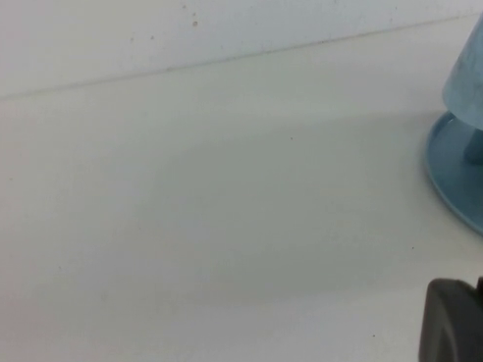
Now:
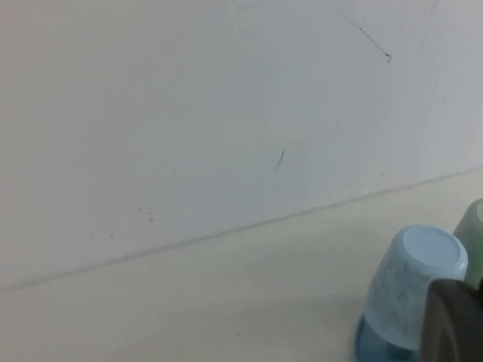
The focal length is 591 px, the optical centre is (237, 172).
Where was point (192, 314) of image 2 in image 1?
[239, 123]
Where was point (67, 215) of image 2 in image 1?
[104, 6]
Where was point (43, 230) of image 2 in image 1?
[78, 22]
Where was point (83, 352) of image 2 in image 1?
[122, 150]
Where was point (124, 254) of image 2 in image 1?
[164, 67]
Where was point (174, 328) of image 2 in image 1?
[219, 134]
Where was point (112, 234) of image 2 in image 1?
[152, 39]
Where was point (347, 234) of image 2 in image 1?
[410, 59]
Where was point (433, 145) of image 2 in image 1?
out of view
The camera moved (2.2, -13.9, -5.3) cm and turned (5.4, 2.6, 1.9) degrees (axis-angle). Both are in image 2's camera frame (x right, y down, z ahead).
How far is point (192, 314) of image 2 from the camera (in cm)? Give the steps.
Match in image 1: (239, 123)
Lens distortion: small
Without the rotation = (239, 123) rotated by (-5.4, -2.6, -1.9) degrees = (211, 179)
Parallax in y = 179 - 314 = -135 px
Pixels from centre = 179 - 172 = 7 px
Depth = (focal length * move down - pixels from centre * move ahead) / parallax = (591 * (-13.9) - 7 * (-5.3)) / (-135) = (-8214.9 - (-37.1)) / (-135) = -8177.8 / (-135) = 60.6 cm
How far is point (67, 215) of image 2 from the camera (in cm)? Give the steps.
Match in image 1: (104, 6)
Lens distortion: small
Without the rotation = (104, 6) rotated by (-5.4, -2.6, -1.9) degrees = (74, 68)
Parallax in y = 68 - 215 = -147 px
Pixels from centre = 68 - 172 = -104 px
Depth = (focal length * move down - pixels from centre * move ahead) / parallax = (591 * (-13.9) - (-104) * (-5.3)) / (-147) = (-8214.9 - 551.2) / (-147) = -8766.1 / (-147) = 59.6 cm
